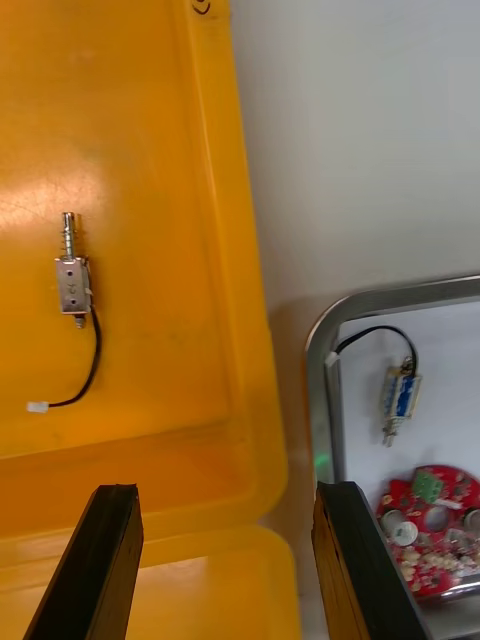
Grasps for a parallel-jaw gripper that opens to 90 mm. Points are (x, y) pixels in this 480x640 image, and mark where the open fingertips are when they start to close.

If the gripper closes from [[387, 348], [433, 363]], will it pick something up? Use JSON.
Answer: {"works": false, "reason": "slips"}

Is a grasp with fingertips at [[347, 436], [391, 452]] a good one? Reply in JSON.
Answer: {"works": false, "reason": "slips"}

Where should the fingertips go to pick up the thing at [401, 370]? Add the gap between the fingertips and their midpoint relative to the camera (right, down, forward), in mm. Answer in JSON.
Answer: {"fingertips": [[366, 397], [420, 402]], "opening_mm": 37, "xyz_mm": [105, 57, 251]}

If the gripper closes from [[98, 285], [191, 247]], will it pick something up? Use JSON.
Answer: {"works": false, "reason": "finger_hits_object"}

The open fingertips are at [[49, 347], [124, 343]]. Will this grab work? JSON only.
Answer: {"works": false, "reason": "misses"}

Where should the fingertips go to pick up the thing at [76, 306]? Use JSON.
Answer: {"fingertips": [[44, 272], [112, 270]]}

